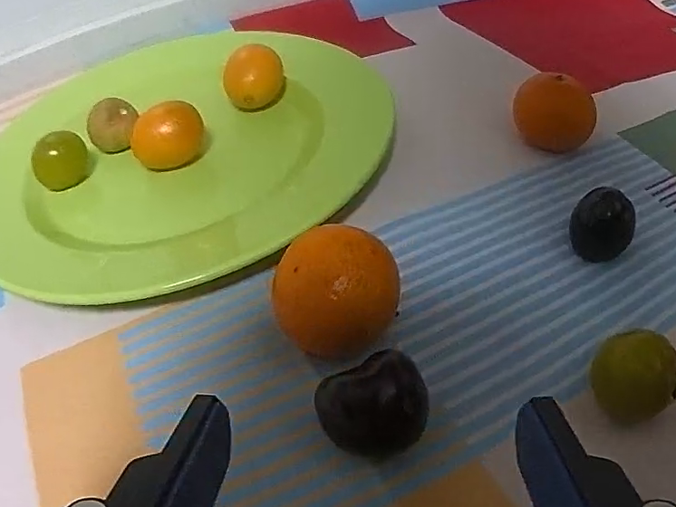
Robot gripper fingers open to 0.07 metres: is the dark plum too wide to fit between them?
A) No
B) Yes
A

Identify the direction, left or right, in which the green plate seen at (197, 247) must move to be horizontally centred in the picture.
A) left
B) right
B

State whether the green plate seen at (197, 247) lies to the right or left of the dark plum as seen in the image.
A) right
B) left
B

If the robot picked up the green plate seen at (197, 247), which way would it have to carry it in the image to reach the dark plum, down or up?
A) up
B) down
B

